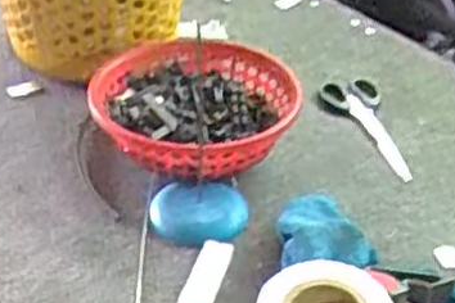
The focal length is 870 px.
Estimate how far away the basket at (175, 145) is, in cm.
84.6
